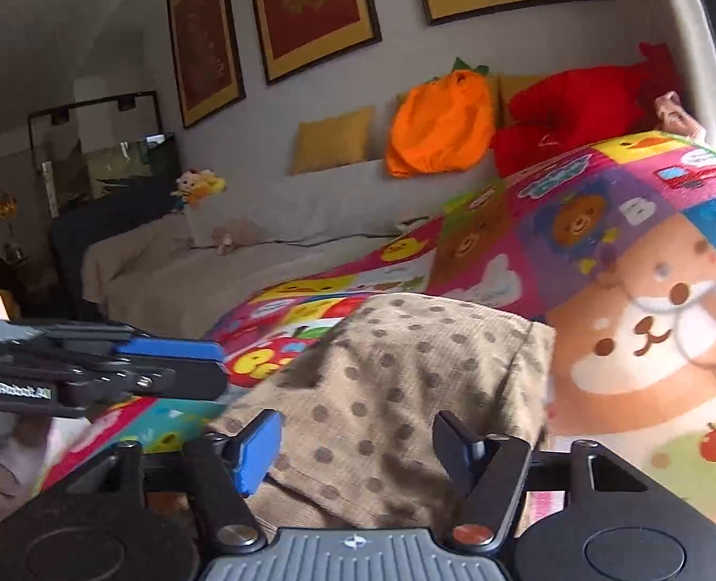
Query: Figure out whether the spot at pixel (212,163) or the long grey-covered bench at (254,230) is nearer the camera. Use a full sentence.
Result: Of the long grey-covered bench at (254,230) and the spot at pixel (212,163), the camera is closer to the long grey-covered bench at (254,230).
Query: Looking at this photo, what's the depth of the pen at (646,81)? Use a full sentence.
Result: I can't see the pen here.
